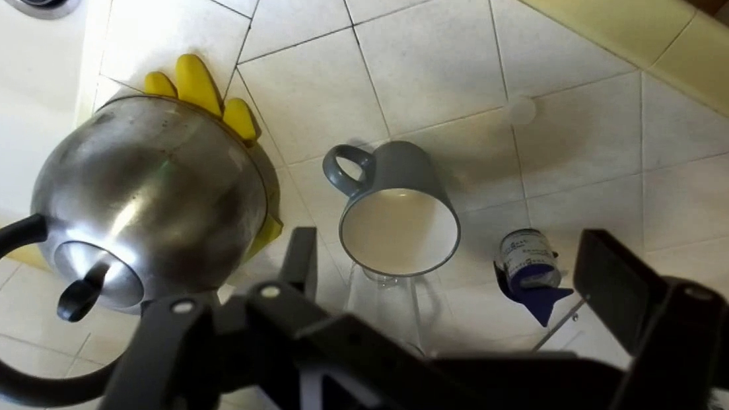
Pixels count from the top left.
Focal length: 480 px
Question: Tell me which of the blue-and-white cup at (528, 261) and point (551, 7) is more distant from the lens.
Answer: The blue-and-white cup at (528, 261)

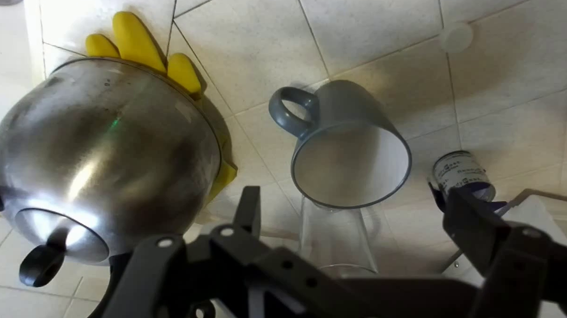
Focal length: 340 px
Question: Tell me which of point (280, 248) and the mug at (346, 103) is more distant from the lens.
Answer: The mug at (346, 103)

